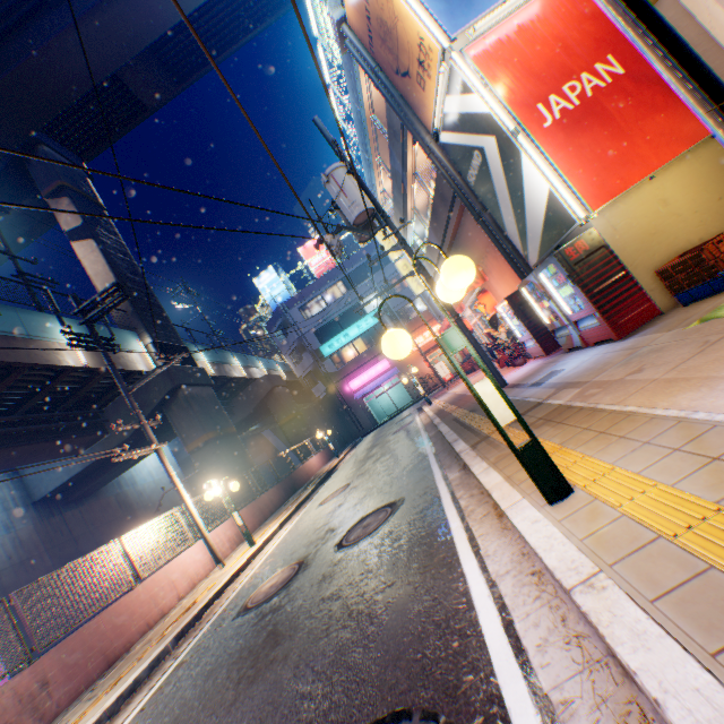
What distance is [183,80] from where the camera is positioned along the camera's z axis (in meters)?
23.7

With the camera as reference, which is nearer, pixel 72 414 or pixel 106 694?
pixel 106 694

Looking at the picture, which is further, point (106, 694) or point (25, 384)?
point (25, 384)

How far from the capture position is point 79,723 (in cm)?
525

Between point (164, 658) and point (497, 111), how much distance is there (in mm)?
11933

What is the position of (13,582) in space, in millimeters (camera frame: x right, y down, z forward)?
(-15470, 9753, 16047)

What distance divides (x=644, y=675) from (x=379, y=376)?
35.0 meters

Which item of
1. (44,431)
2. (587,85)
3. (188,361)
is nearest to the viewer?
(587,85)

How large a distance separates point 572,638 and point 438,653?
38.5 inches

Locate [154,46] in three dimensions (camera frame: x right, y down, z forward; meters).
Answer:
(-12.05, -18.29, 21.02)

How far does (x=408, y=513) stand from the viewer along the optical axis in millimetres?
5734

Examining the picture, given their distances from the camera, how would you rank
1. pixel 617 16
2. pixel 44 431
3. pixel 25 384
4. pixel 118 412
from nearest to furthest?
pixel 617 16 → pixel 25 384 → pixel 44 431 → pixel 118 412

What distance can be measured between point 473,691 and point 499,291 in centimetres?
1253

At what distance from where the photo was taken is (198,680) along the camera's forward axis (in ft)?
15.3

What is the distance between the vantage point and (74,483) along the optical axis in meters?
19.7

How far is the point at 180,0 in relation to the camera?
18578 mm

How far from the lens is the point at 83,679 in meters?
6.79

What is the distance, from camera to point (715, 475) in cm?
218

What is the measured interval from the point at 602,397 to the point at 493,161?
6179mm

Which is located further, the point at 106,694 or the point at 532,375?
the point at 532,375

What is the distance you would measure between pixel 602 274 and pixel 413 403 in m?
27.3

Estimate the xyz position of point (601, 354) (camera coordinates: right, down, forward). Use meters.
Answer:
(4.43, -0.14, 6.71)

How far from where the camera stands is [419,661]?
2582 millimetres
